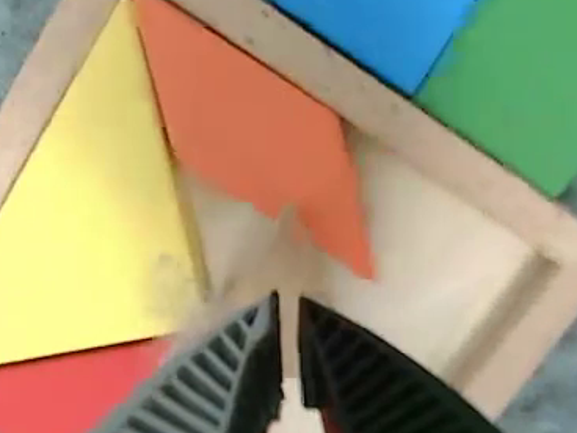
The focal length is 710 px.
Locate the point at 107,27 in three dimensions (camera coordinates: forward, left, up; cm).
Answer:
(13.4, 3.3, 3.4)

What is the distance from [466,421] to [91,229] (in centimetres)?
8.5

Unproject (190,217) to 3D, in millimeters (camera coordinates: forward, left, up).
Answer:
(144, 20, 0)

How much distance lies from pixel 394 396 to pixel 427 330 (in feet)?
0.155

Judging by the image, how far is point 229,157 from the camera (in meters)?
0.141

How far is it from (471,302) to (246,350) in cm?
5.6

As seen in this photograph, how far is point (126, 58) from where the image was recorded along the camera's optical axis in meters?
0.135

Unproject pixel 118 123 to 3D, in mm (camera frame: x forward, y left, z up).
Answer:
(138, 32, 18)

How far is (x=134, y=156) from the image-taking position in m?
0.140

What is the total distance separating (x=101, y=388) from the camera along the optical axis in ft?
0.501

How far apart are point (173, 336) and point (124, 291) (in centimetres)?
1.3

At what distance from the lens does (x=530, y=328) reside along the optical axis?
0.139 metres

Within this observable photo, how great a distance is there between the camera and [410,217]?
14.1 cm

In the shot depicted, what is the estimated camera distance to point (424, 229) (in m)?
0.141

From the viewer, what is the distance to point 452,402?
9.7 centimetres

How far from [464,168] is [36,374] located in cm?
9.9

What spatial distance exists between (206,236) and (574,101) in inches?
3.02

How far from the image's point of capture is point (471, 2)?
12.9cm
